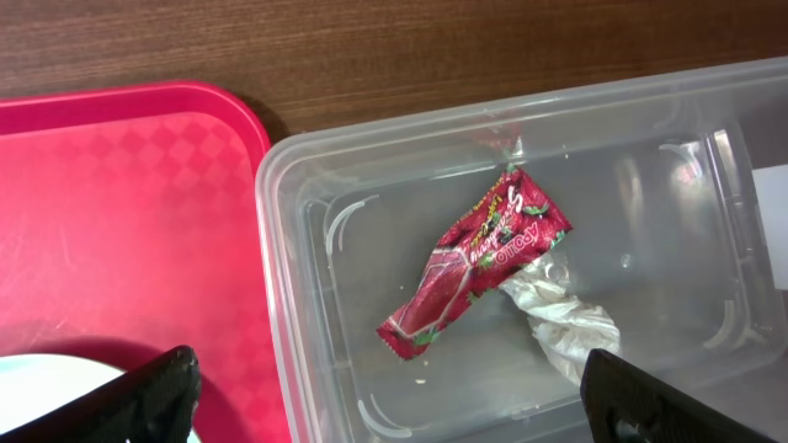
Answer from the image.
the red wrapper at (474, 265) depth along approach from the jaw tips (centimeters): 13.7
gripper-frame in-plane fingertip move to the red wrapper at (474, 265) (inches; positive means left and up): (-2.0, -2.1)
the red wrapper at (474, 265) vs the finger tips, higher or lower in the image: higher
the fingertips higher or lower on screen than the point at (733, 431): higher
